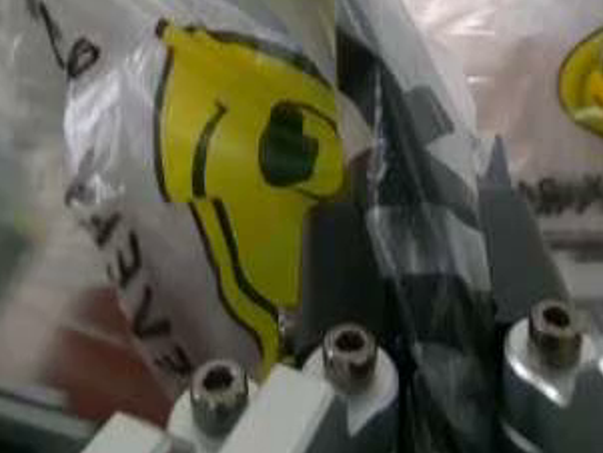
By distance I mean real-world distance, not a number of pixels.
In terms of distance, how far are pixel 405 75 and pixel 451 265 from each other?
31 mm

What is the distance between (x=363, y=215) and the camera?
0.115 meters

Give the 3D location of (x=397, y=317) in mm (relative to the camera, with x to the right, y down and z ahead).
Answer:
(15, 11, 103)

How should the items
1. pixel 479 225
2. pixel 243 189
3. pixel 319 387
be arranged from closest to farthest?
pixel 319 387
pixel 479 225
pixel 243 189

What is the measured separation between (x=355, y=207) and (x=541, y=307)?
36 millimetres

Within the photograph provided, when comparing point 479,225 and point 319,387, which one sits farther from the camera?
point 479,225

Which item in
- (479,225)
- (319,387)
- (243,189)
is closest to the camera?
(319,387)

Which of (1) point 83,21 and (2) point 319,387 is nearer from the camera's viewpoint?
(2) point 319,387

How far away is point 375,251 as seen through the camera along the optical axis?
10.9 centimetres

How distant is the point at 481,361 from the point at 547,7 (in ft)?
1.118

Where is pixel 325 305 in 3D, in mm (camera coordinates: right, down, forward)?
(4, 9, 103)

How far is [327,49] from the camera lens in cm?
13.4

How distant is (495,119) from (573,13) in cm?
7.2

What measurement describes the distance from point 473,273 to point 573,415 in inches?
0.94

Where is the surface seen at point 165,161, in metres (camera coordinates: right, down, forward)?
(-0.031, -0.011, 0.149)

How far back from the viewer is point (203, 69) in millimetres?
144

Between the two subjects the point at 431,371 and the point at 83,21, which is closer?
the point at 431,371

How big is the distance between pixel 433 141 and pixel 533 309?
0.104 feet

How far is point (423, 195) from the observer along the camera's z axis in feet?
0.364

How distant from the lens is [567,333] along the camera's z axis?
9.1 centimetres

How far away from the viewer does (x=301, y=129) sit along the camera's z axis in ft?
0.462

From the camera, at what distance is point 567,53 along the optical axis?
0.392 m

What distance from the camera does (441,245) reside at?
0.107 metres
